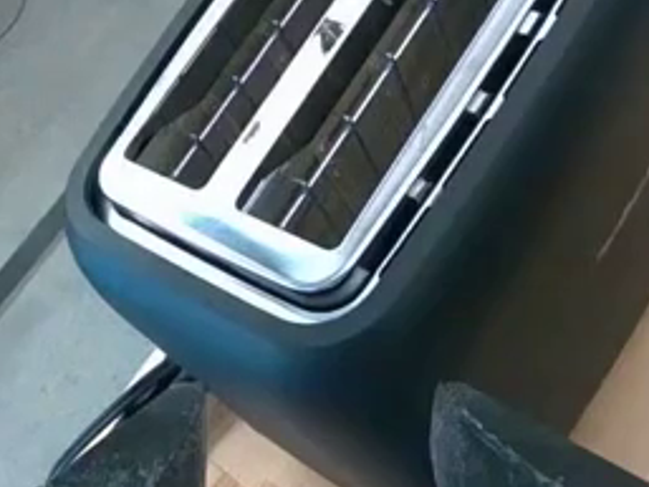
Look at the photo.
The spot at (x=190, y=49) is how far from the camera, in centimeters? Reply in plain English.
Relative to the camera, the spot at (x=190, y=49) sits at a depth of 26.2 cm.
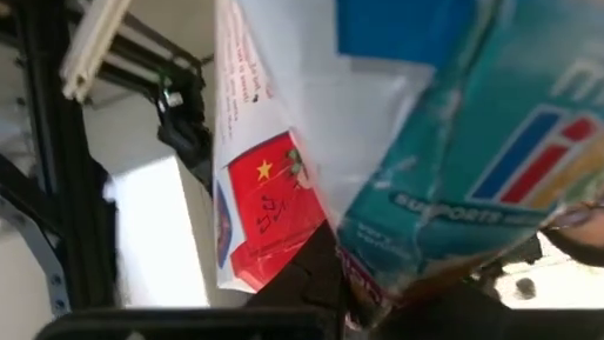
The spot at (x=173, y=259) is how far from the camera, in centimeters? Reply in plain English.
Relative to the camera, the spot at (x=173, y=259) sits at a depth of 342.1 cm.
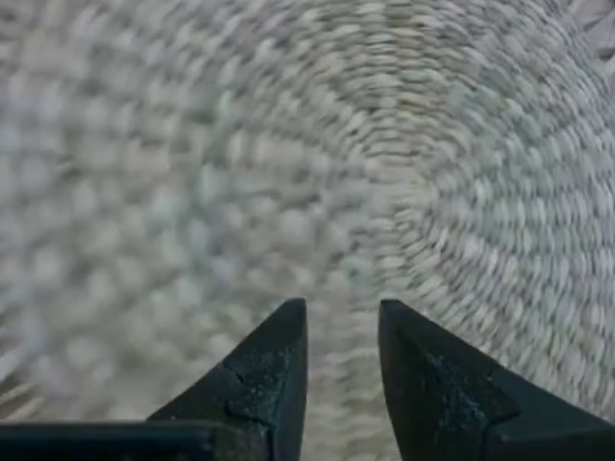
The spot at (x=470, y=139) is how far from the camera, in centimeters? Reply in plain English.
Relative to the camera, the spot at (x=470, y=139) sits at a depth of 19.0 cm.
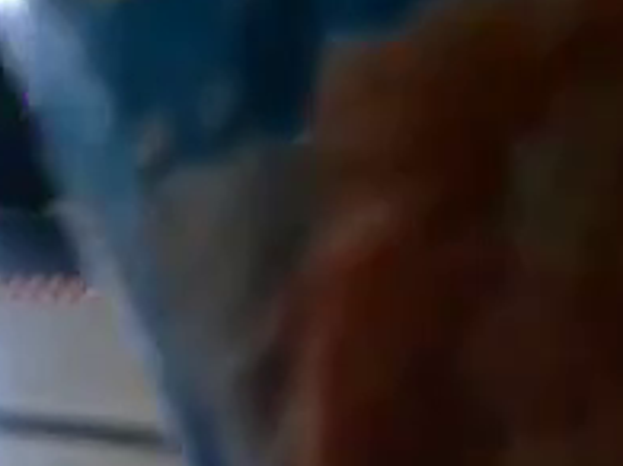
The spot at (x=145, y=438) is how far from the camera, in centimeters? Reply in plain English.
Relative to the camera, the spot at (x=145, y=438) sits at a depth of 190.6 cm.
